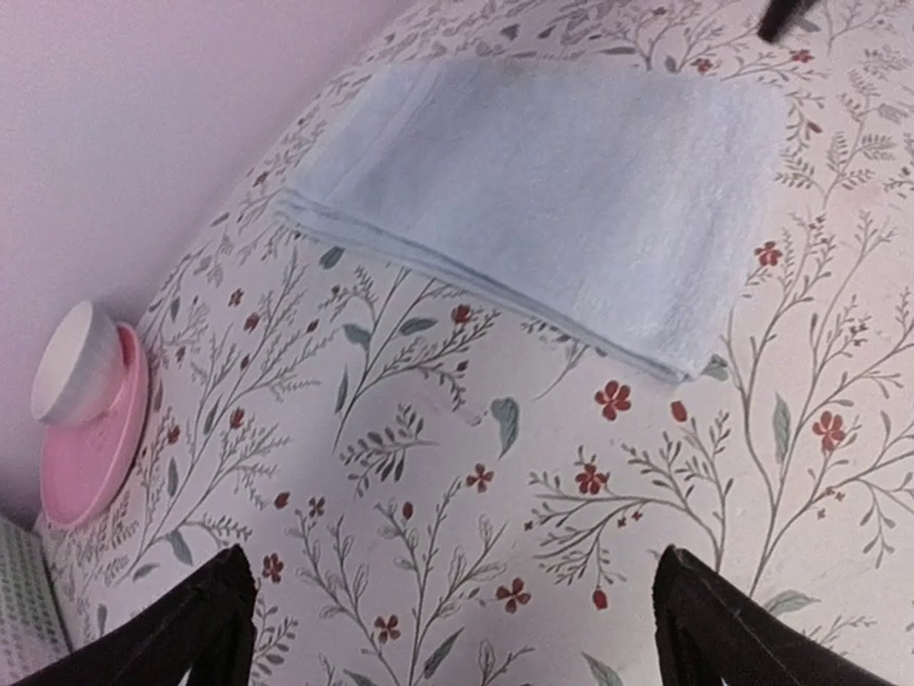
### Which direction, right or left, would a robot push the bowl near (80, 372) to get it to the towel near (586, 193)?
right

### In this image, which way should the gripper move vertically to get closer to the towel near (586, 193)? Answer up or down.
up

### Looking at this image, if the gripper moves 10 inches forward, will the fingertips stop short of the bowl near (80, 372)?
no

